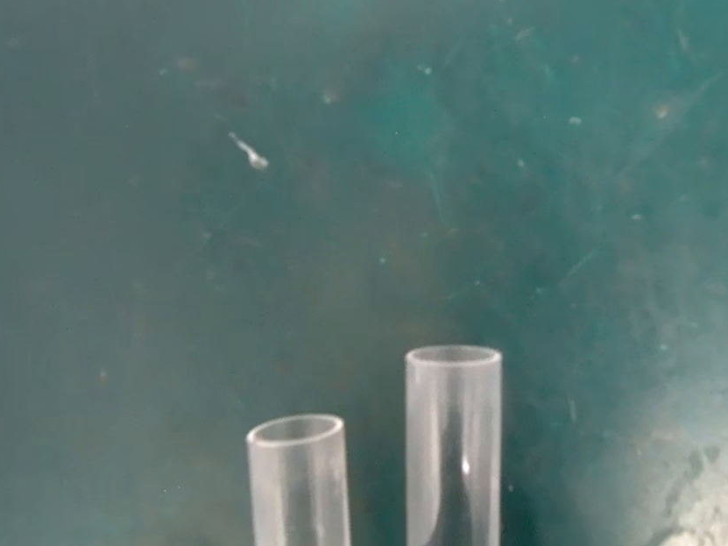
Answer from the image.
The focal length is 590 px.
| viewer distance to point (214, 87) | 102 mm. |
| Euclidean point (214, 87)–point (668, 98) | 72 mm. |
| camera depth of point (464, 138) | 91 mm. |
| point (38, 464) rearward offset from point (491, 191) | 23 mm. |
| spatial distance point (464, 138) to point (267, 438) | 56 mm. |
| estimated depth of point (267, 438) | 102 mm. |
| point (146, 355) distance to camera | 107 mm. |
